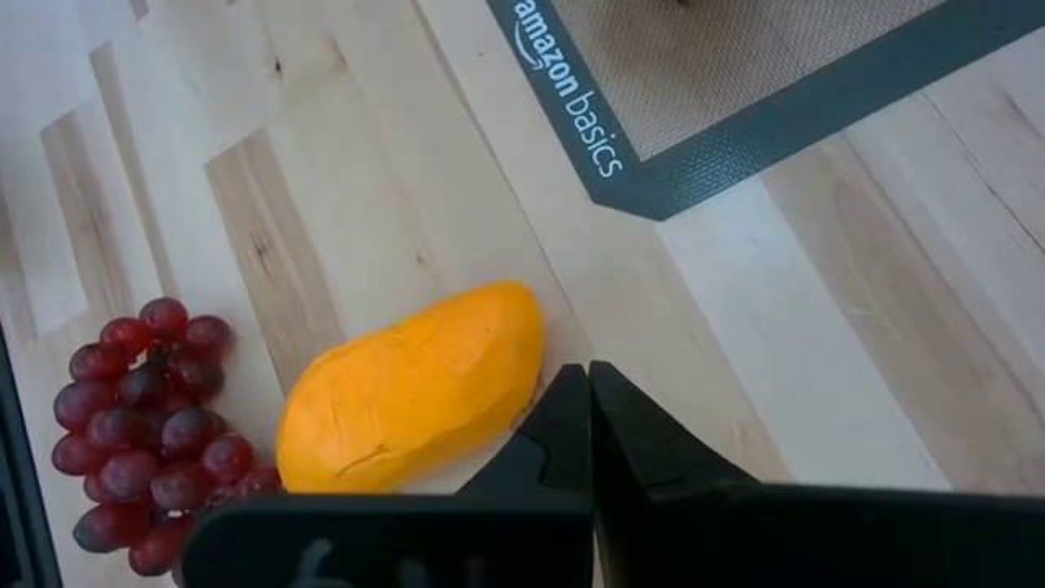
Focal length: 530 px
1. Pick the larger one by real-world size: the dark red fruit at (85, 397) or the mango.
mango
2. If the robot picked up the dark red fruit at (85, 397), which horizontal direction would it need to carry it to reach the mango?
right
